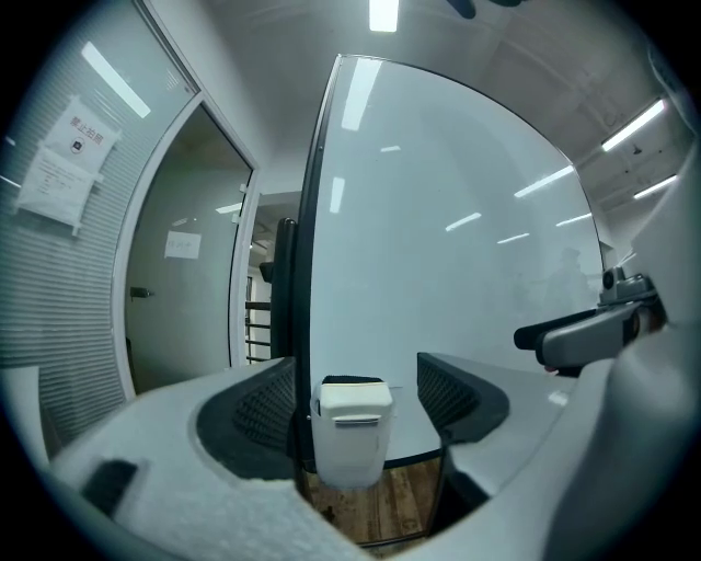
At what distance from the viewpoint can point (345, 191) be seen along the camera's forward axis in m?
0.187

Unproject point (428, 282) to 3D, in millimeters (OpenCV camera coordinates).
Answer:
(90, 3, 185)

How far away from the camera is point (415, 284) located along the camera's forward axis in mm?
184

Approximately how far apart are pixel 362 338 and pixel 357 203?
155mm

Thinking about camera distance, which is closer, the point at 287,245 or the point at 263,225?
the point at 287,245

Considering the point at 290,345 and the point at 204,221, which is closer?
the point at 290,345

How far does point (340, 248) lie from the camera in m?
0.180

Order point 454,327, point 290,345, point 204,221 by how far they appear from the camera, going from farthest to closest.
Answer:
point 204,221 → point 454,327 → point 290,345

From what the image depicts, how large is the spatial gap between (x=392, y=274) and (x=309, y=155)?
19.2 cm

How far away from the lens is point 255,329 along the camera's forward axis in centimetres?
168.0

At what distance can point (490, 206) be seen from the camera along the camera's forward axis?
0.680 feet

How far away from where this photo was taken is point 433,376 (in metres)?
0.069

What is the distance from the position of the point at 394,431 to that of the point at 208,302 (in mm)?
1454

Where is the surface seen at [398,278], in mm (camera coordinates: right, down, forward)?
(51, 0, 182)

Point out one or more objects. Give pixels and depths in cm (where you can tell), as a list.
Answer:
- eraser (353, 398): 10.4 cm
- box (347, 449)

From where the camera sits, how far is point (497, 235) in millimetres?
203

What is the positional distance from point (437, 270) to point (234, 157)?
5.898 ft

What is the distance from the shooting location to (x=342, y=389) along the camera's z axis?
0.368ft
